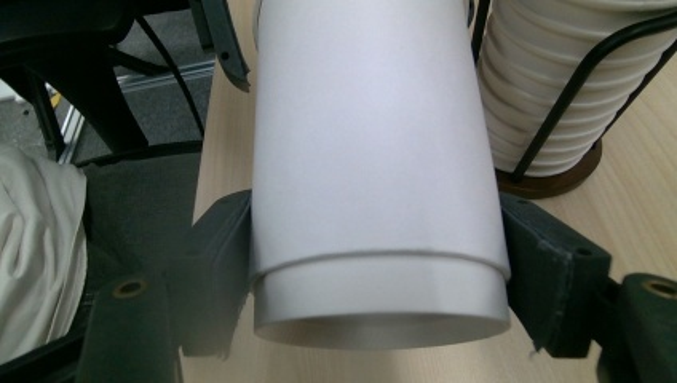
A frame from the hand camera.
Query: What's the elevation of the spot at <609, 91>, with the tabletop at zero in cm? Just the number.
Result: 8.9
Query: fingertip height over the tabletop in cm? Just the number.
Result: 13.1
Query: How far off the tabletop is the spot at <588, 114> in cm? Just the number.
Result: 7.3
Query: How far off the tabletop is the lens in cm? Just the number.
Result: 23.3
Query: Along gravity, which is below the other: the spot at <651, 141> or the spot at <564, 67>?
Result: spot at <651, 141>
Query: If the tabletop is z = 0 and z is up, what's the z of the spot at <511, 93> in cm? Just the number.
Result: 7.7
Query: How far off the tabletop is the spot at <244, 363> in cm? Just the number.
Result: 0.0
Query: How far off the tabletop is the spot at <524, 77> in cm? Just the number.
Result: 9.0
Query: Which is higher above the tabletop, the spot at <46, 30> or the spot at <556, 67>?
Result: spot at <556, 67>
